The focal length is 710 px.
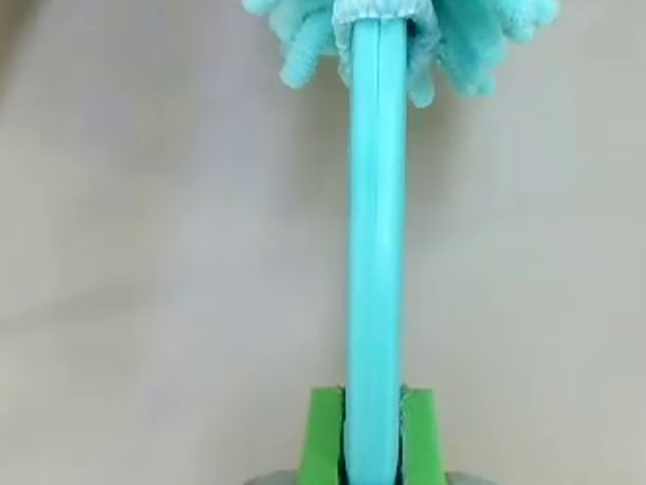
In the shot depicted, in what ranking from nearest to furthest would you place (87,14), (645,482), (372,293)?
(372,293), (645,482), (87,14)

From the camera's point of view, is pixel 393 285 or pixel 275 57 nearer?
pixel 393 285

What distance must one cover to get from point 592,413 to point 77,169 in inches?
9.05

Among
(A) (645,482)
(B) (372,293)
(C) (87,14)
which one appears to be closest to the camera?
(B) (372,293)

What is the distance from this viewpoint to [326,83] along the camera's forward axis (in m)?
0.28

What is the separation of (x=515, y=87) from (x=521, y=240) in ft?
0.20

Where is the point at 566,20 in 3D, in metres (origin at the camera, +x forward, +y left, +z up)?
(0.277, -0.101, 0.093)

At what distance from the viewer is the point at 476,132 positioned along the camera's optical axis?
274mm

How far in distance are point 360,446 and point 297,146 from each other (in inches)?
6.82

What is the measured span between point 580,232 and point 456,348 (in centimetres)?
6.7

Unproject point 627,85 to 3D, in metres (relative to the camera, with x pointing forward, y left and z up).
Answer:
(0.273, -0.126, 0.065)

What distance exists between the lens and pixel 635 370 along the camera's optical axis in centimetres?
26.4

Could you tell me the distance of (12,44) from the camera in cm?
28.7

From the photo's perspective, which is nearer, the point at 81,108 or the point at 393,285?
the point at 393,285

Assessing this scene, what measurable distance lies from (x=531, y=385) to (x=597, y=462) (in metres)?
0.04

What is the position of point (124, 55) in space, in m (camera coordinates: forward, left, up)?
(0.284, 0.084, 0.077)

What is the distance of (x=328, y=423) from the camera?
5.19 inches

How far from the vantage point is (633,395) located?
0.864 feet

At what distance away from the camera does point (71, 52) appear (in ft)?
0.94

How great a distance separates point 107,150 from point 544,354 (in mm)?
193

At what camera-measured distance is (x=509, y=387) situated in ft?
0.87

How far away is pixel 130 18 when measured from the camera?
285 mm
